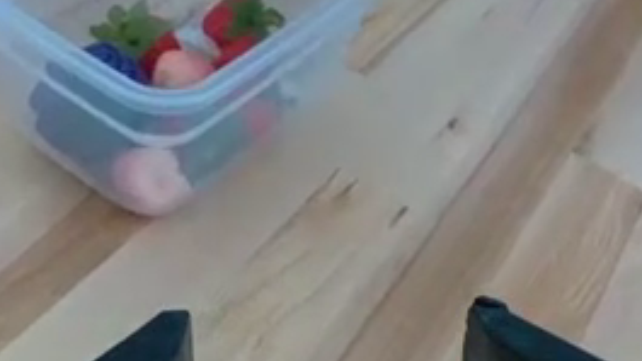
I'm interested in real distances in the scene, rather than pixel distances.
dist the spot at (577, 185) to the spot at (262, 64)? 197 mm
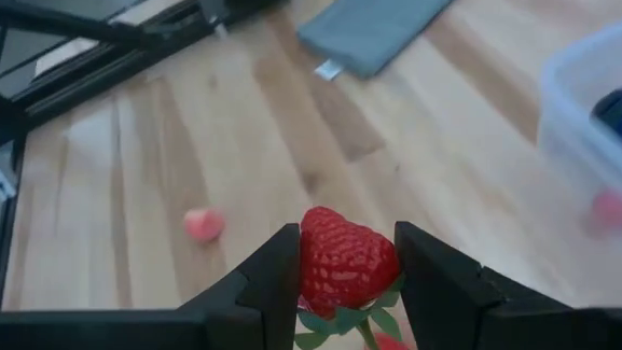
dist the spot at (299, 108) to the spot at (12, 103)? 401 mm
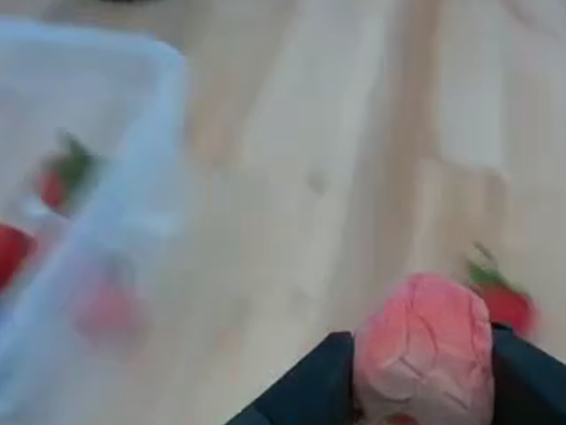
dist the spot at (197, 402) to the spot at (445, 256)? 135 mm
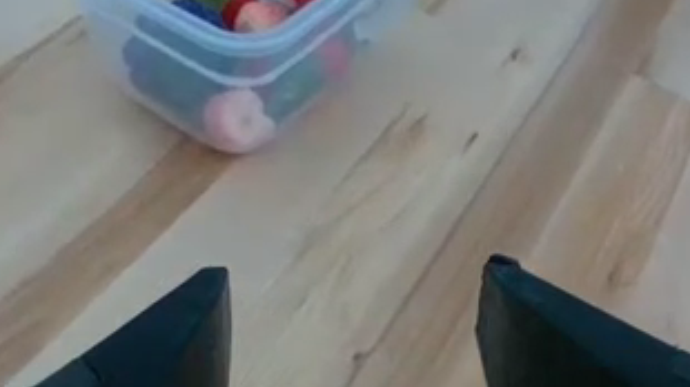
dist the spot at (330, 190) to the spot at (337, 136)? 34 mm
